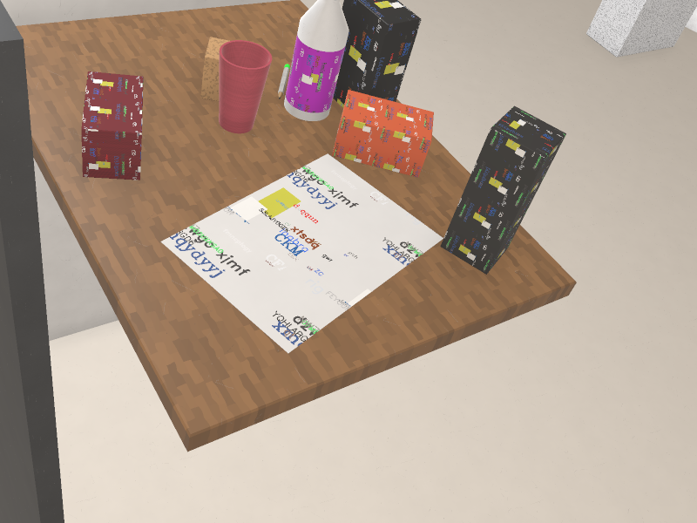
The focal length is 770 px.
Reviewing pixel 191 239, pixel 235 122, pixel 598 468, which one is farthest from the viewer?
pixel 598 468

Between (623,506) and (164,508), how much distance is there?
1015 millimetres

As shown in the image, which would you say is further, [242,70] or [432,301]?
[242,70]

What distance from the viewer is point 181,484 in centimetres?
154.8

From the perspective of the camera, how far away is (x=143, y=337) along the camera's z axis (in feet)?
2.621

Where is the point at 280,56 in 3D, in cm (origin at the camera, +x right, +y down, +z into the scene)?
(-11.0, -33.1, 123.9)

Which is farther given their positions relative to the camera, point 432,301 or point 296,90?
point 296,90

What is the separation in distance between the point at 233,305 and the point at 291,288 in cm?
7.4

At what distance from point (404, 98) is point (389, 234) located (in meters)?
1.833

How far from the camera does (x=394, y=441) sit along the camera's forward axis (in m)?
1.729

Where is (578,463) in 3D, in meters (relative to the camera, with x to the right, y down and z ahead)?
(0.537, 0.472, 1.798)

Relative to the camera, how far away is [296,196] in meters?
1.008

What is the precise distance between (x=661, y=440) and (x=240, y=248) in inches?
55.55

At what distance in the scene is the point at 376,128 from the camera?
1045 millimetres

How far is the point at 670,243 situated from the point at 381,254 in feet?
5.963

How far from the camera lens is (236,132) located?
1071 mm

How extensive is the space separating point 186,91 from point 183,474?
0.819 metres

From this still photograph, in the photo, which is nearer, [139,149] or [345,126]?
[139,149]

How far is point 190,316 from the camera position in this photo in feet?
2.728

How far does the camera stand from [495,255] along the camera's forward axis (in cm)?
95.9

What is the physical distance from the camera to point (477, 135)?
2.677 meters

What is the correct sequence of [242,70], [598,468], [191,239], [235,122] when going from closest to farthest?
1. [191,239]
2. [242,70]
3. [235,122]
4. [598,468]

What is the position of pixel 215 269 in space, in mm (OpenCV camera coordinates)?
(-153, 10, 887)
